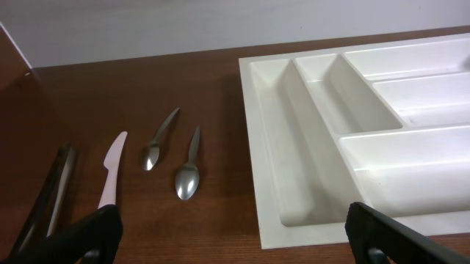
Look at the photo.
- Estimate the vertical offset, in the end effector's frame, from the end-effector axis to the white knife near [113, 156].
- 104 mm down
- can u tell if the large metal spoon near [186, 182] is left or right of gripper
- left
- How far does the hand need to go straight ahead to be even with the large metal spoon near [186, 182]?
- approx. 150 mm
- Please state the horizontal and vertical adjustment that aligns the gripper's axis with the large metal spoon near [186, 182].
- 56 mm left, then 100 mm down
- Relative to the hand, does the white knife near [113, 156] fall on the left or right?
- left
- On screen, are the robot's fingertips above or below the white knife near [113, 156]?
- below
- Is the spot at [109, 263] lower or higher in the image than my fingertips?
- lower
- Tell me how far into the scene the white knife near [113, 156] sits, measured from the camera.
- approx. 331 mm
